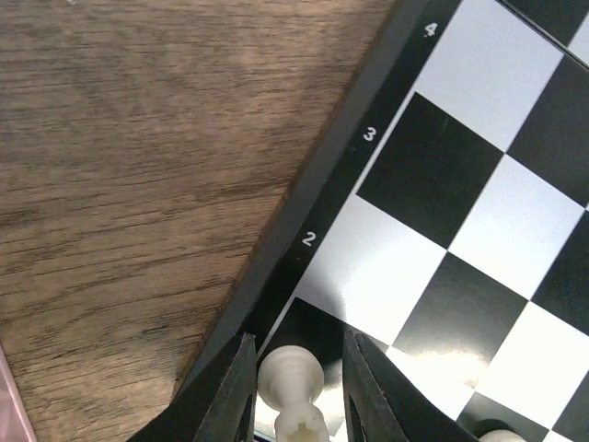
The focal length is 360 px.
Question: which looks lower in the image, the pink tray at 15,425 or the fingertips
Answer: the pink tray at 15,425

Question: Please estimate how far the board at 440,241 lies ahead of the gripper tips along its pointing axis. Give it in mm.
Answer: roughly 18 mm

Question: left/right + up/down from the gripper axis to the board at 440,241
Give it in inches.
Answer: 1.5 in to the right / 1.0 in up

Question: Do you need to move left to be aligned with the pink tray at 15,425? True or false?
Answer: true

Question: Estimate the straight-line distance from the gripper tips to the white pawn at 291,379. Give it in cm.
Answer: roughly 0.6 cm

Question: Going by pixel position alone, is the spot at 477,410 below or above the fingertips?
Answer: below

